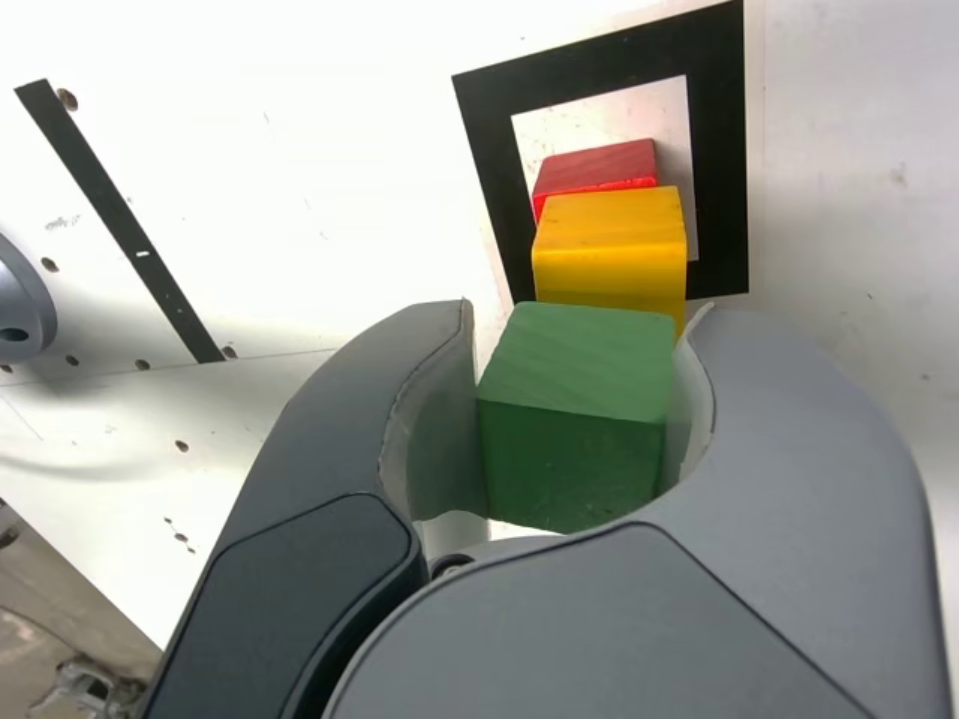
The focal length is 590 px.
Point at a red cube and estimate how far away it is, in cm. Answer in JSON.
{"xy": [598, 161], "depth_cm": 20.3}
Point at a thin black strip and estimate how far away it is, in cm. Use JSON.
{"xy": [120, 226], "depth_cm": 28.3}
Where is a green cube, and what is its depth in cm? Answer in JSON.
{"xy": [577, 406], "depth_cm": 11.4}
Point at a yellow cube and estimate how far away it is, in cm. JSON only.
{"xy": [612, 249], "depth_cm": 15.5}
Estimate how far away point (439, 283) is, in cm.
26.5
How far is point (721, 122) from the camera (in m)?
0.201
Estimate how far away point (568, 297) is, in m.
0.165
